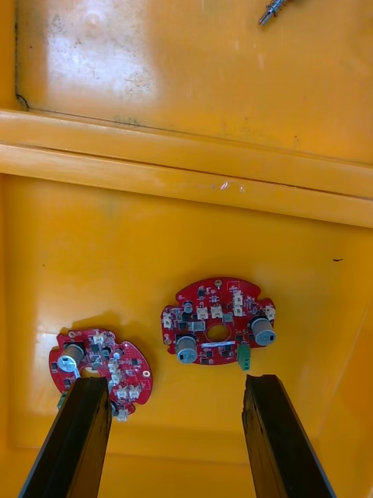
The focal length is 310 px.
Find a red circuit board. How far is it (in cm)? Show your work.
Pixel: (210, 303)
Endpoints: (161, 320), (273, 320)
Apparent span = 273 − 161 = 112 px
Actual span ≈ 9.2 cm
Distance = focal length × actual span / apparent span = 310 × 9.2 / 112 = 25.5 cm
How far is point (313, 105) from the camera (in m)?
0.211
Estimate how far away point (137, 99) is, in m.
0.206
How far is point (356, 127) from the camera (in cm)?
21.6
